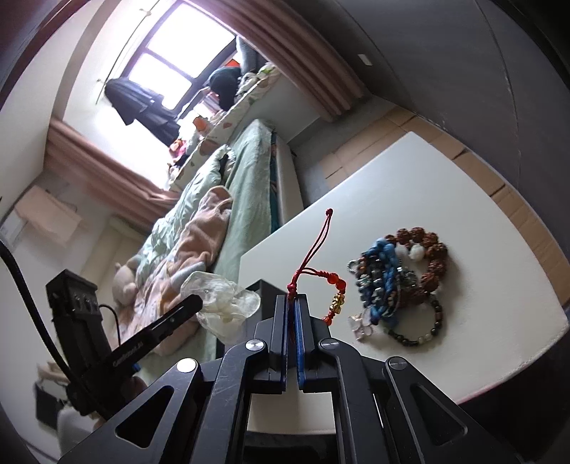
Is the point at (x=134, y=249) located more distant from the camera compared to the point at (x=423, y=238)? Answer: Yes.
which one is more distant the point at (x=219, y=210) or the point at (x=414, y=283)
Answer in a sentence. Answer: Between the point at (x=414, y=283) and the point at (x=219, y=210), the one that lies farther from the camera is the point at (x=219, y=210).
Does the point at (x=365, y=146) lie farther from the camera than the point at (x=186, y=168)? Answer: No.
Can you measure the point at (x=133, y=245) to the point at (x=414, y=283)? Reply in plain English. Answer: Straight-line distance, the point at (x=133, y=245) to the point at (x=414, y=283): 109.8 in.
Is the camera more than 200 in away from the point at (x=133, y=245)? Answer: No.
